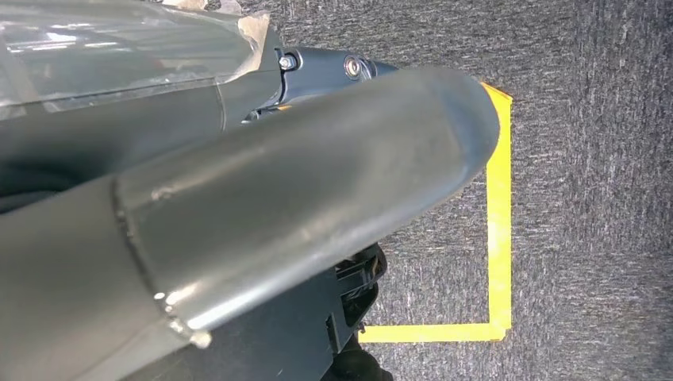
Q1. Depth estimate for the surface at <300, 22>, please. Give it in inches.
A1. 18.6 inches

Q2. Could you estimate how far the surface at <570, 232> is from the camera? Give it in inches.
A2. 20.2 inches

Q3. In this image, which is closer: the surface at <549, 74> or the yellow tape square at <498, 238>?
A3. the surface at <549, 74>

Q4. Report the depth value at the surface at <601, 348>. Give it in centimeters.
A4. 55.9 centimeters

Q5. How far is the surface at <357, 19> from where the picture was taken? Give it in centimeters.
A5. 46.4 centimeters

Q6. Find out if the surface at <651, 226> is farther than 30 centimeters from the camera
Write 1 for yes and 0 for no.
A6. 1

